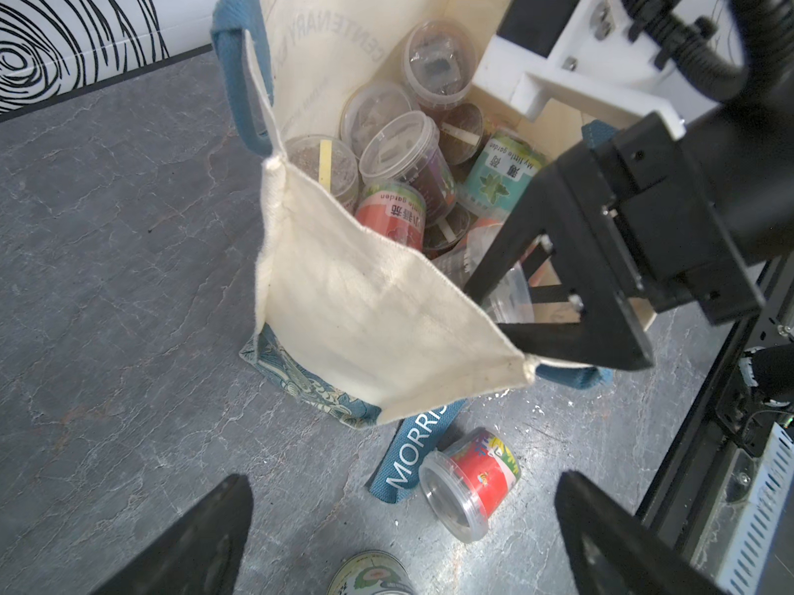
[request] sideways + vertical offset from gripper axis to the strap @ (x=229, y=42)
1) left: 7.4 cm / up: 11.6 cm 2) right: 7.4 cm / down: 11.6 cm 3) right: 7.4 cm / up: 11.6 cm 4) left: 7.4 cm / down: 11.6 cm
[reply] 1) left: 7.4 cm / up: 11.6 cm
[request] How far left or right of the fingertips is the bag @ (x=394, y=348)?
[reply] left: 0.4 cm
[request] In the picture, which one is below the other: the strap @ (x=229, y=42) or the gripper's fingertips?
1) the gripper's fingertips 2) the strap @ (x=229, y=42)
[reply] 1) the gripper's fingertips
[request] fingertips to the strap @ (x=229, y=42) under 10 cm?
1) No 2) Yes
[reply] 1) No
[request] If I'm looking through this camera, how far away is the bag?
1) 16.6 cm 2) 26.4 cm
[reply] 1) 16.6 cm
